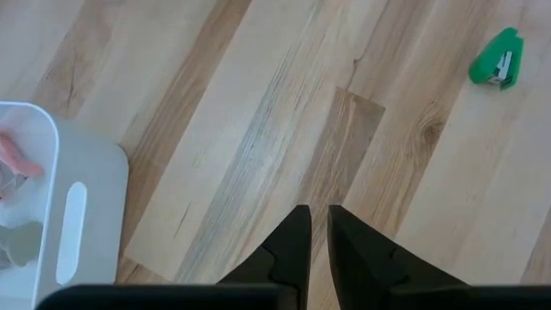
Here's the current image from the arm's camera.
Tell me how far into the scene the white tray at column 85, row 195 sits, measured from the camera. 0.204 m
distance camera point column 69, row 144 0.186 m
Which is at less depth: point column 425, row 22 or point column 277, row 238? point column 277, row 238
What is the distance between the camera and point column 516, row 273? 0.212 m
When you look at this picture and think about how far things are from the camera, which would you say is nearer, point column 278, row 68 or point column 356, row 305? point column 356, row 305
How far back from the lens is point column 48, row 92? 0.273 m
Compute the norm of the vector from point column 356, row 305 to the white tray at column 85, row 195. 0.189 m
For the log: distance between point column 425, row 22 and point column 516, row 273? 0.192 m
